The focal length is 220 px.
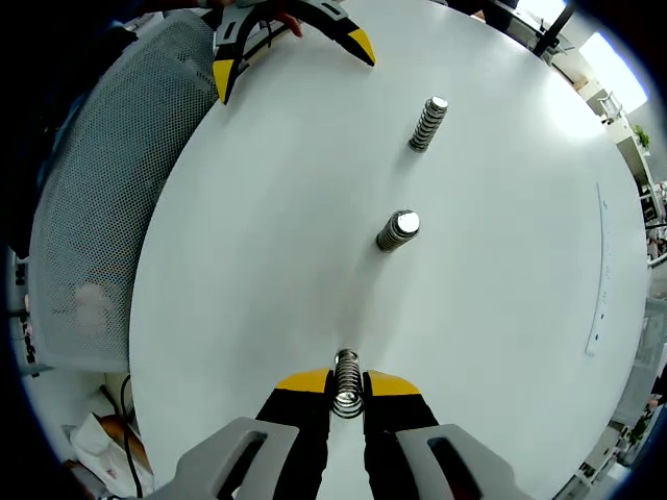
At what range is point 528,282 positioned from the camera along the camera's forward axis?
153 mm

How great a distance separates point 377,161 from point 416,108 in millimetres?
80

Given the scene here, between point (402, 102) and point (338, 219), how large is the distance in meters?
0.137

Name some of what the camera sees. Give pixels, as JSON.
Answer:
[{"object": "grey mesh chair", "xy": [105, 208]}]

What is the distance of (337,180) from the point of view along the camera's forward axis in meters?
0.158

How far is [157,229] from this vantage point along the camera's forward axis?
15.6 centimetres

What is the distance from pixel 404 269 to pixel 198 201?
0.180 meters

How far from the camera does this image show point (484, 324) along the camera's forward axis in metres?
0.151

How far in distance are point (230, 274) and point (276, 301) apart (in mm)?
43

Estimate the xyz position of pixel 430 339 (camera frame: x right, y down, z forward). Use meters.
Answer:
(0.066, 0.055, 0.150)

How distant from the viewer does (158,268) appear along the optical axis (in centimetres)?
15.4

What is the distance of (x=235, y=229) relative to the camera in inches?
6.14

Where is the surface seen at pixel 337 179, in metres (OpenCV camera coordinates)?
(-0.004, -0.065, 0.158)

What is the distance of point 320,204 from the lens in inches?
6.18

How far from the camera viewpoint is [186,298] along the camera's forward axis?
153 mm
